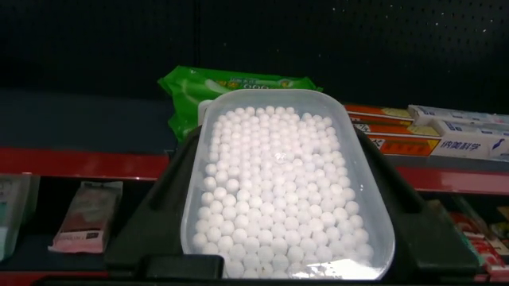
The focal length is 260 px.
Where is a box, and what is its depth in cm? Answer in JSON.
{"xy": [398, 139], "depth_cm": 42.6}
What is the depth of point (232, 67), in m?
0.624
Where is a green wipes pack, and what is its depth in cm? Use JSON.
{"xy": [193, 84], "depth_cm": 34.0}
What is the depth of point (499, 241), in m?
0.822
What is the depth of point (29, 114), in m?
0.422
